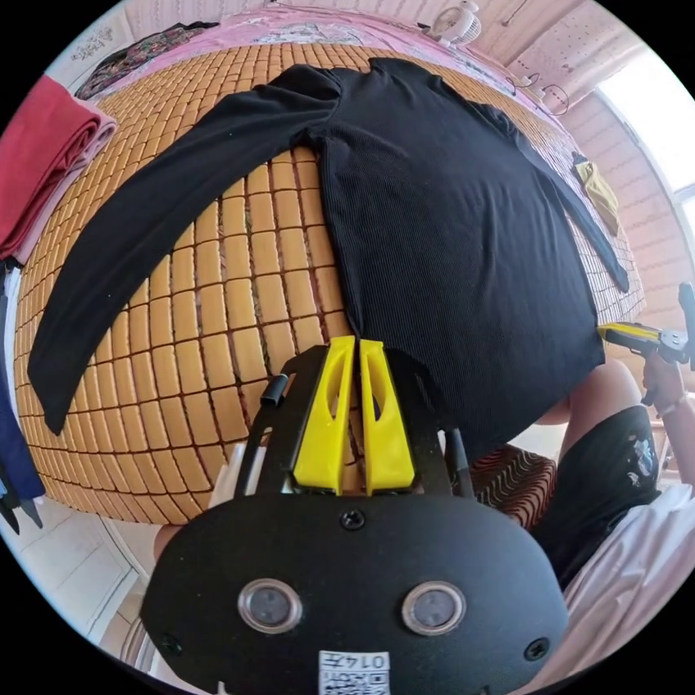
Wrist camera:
i need the depth for point (x=399, y=183)
Roughly is fine.
=> 19 cm.
The bamboo mat at (x=237, y=297) — depth? Roughly is fine.
=> 16 cm.
Could you check which is nearer to the camera, point (x=222, y=454) or the black shirt at (x=448, y=223)?
=> Point (x=222, y=454).
Let me know the depth of point (x=542, y=501). Roughly is fine.
=> 22 cm.
How far from the camera would you say point (x=325, y=195) is? Roughly is fine.
=> 17 cm.
Distance of point (x=205, y=228) from the lens? Roughly is fine.
=> 16 cm.
Find the depth of point (x=570, y=346). Roughly is fine.
=> 22 cm.
What distance is there between the bamboo mat at (x=237, y=297) and the black shirt at (x=448, y=223)? Roughly is fine.
=> 21 cm.
